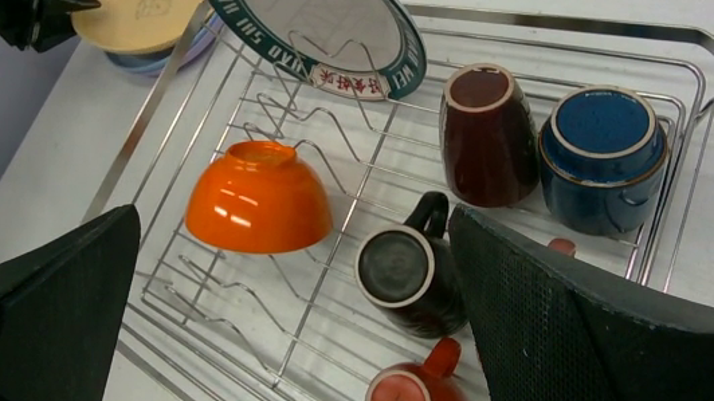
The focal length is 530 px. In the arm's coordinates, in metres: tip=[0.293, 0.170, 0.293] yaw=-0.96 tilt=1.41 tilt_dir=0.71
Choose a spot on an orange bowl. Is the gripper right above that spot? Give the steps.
Orange bowl: pixel (259, 201)
Where the gripper would land: (493, 338)
Offset right in the image ≈ -0.124 m
Offset up in the image ≈ 0.087 m
Image right, in the arm's axes = (cos(yaw), sin(yaw)) = (cos(-0.96), sin(-0.96)) = (0.574, -0.819)
Image up, in the arm's axes = (-sin(yaw), cos(yaw)) = (0.819, 0.574)
Move = offset right × image right + offset up × image up = -0.124 × (0.574, -0.819) + 0.087 × (0.819, 0.574) = (0.000, 0.151) m
Target = tip + move = (0.293, 0.170) + (0.000, 0.151) = (0.293, 0.321) m
Distance to move = √(0.000² + 0.151²) = 0.151 m
Lined up (within 0.02 m)? 0.151 ≥ 0.02, so no
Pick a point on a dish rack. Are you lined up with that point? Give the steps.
Dish rack: pixel (271, 345)
Where the gripper would land: (493, 338)
Offset right in the image ≈ -0.177 m
Offset up in the image ≈ 0.007 m
Image right, in the arm's axes = (cos(yaw), sin(yaw)) = (cos(-0.96), sin(-0.96)) = (0.574, -0.819)
Image up, in the arm's axes = (-sin(yaw), cos(yaw)) = (0.819, 0.574)
Move = offset right × image right + offset up × image up = -0.177 × (0.574, -0.819) + 0.007 × (0.819, 0.574) = (-0.096, 0.149) m
Target = tip + move = (0.293, 0.170) + (-0.096, 0.149) = (0.197, 0.319) m
Distance to move = √((-0.096)² + 0.149²) = 0.177 m
Lined up (within 0.02 m)? 0.177 ≥ 0.02, so no
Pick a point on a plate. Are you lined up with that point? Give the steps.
Plate: pixel (313, 14)
Where the gripper would land: (493, 338)
Offset right in the image ≈ -0.074 m
Offset up in the image ≈ 0.231 m
Image right, in the arm's axes = (cos(yaw), sin(yaw)) = (cos(-0.96), sin(-0.96)) = (0.574, -0.819)
Image up, in the arm's axes = (-sin(yaw), cos(yaw)) = (0.819, 0.574)
Move = offset right × image right + offset up × image up = -0.074 × (0.574, -0.819) + 0.231 × (0.819, 0.574) = (0.147, 0.193) m
Target = tip + move = (0.293, 0.170) + (0.147, 0.193) = (0.440, 0.363) m
Distance to move = √(0.147² + 0.193²) = 0.243 m
Lined up (within 0.02 m)? 0.243 ≥ 0.02, so no
